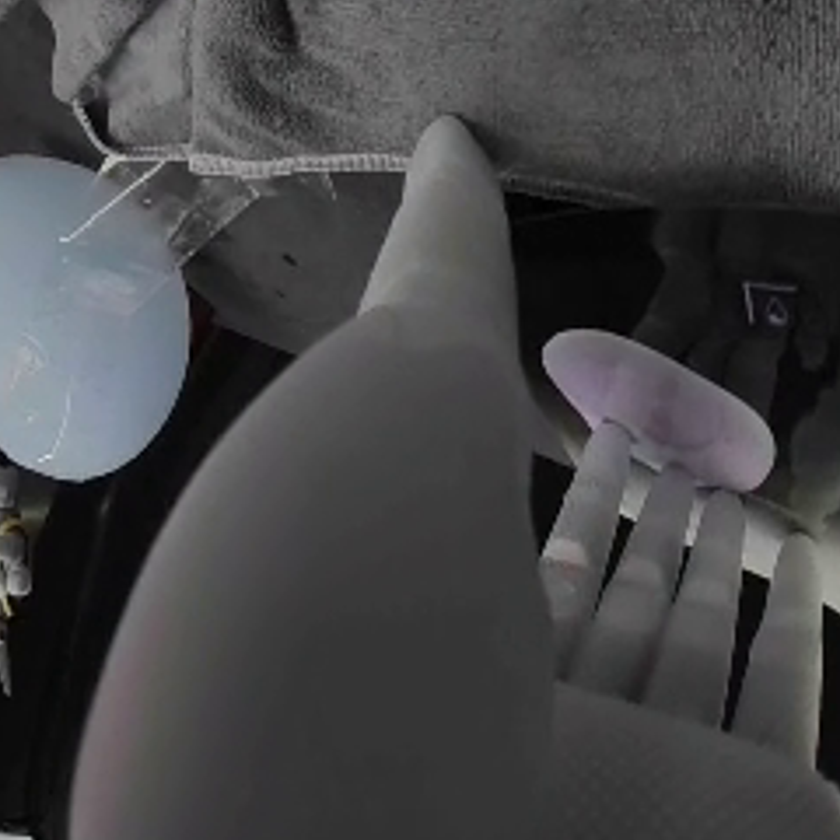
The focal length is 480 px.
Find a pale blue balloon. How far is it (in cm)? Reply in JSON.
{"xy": [61, 295], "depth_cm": 21.8}
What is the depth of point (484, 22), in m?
0.076
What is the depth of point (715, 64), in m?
0.062
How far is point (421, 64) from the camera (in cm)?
9.0
